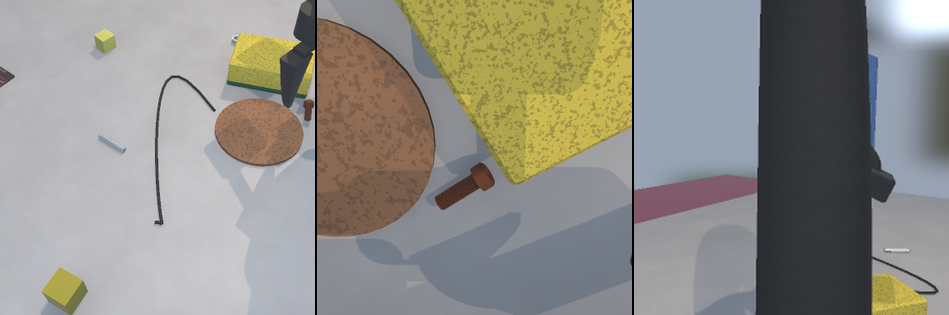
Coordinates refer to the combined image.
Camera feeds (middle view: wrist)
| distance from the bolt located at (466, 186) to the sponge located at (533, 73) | 6.4 cm |
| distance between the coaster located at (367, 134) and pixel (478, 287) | 10.7 cm |
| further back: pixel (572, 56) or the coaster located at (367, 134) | The coaster located at (367, 134) |
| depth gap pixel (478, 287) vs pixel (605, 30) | 9.0 cm |
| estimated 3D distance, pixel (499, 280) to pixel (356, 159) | 10.4 cm |
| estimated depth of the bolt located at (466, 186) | 13.9 cm |
